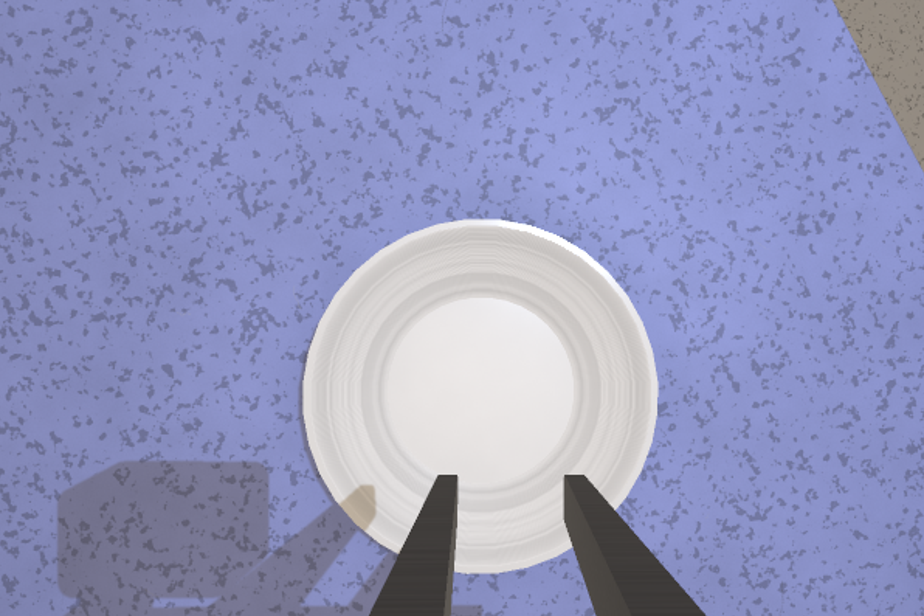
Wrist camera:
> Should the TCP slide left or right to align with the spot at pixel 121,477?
left
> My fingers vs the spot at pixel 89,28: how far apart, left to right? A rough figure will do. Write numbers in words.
left nineteen centimetres
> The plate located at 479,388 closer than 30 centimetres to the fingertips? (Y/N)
Y
